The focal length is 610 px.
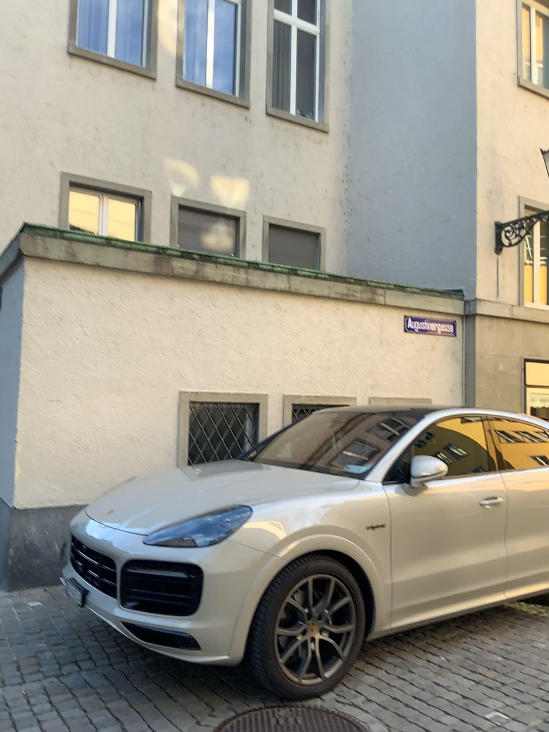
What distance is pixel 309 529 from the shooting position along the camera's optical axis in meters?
3.35

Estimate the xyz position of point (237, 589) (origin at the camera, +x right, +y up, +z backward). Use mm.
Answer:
(-182, -1168, -3076)

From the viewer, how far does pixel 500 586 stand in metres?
4.18

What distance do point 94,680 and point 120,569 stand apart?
2.71 ft

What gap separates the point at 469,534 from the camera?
4055 mm

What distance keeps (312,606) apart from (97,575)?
1.24 metres

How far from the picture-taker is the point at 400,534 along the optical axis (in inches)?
147

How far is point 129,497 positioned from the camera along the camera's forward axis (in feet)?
12.8

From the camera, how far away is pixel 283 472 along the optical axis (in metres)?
3.98

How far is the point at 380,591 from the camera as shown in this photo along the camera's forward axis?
3.63 metres

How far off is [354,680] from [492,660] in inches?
36.1

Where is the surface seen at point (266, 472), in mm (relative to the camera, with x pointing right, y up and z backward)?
(-49, -744, -3979)

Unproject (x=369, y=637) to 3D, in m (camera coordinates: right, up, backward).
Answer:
(0.56, -1.65, -3.60)

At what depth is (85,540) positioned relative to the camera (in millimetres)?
3596

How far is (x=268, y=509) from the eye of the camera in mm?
3408
